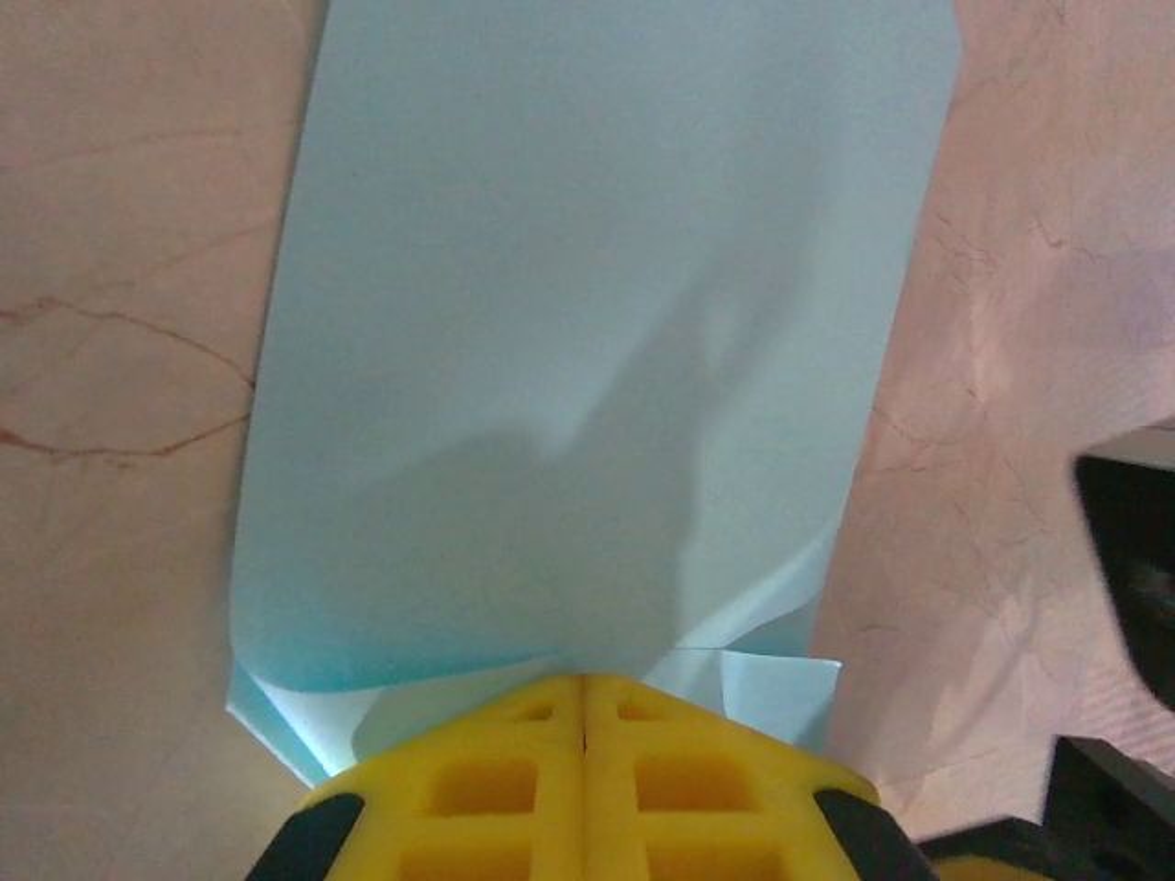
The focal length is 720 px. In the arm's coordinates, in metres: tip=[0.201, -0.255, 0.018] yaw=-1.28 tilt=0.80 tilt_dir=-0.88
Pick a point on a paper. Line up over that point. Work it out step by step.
Paper: at (597, 239)
Spot straight below the gripper: (568, 707)
Gap right in the picture ≈ 0.002 m
Gap up in the picture ≈ 0.060 m
Picture right, in the arm's axes = (cos(yaw), sin(yaw)) = (cos(-1.28), sin(-1.28)) = (0.287, -0.958)
Picture up, in the arm's axes = (-sin(yaw), cos(yaw)) = (0.958, 0.287)
Move = gap right × picture right + gap up × picture up = 0.002 × (0.287, -0.958) + 0.060 × (0.958, 0.287) = (0.058, 0.015) m
Goal = tip + move = (0.201, -0.255) + (0.058, 0.015) = (0.259, -0.240) m
Length of the move = √(0.058² + 0.015²) = 0.060 m
Lined up before the move (within 0.02 m)? 0.060 ≥ 0.02, so no
